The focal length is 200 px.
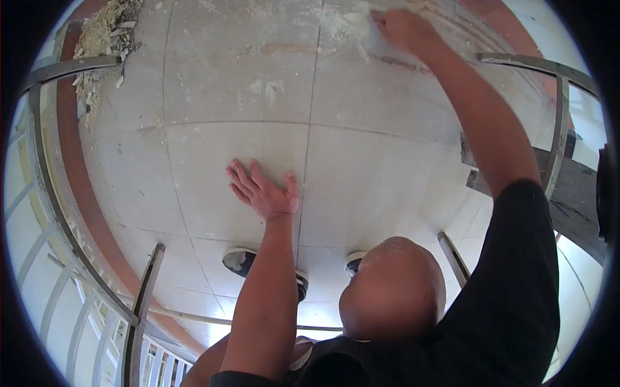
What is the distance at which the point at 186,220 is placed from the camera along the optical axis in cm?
43.2

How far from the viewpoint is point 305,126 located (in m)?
0.347

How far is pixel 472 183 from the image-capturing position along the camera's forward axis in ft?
1.111

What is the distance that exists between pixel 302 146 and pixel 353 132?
101 mm

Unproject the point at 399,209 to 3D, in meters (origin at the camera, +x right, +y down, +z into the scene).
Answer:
(0.225, 0.037, 0.463)

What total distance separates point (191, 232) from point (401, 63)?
62.6 cm

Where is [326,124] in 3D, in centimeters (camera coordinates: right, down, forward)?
(2.9, -12.7, 34.8)

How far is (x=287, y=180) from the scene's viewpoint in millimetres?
375

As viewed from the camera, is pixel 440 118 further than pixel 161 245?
No

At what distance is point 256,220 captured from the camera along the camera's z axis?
435mm

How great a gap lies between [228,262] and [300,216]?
0.220m

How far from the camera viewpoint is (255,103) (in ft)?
1.039

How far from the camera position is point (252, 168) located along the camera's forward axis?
0.362 metres

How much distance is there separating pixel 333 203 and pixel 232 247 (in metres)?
0.289

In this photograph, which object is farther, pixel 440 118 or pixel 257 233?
pixel 257 233

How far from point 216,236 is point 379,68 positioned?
0.530 meters

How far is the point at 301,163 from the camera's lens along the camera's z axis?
383 mm

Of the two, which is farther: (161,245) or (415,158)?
(161,245)

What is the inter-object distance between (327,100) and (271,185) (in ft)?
0.614

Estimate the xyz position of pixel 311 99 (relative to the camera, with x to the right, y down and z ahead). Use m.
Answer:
(0.002, -0.167, 0.322)

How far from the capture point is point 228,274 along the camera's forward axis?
1.741 ft
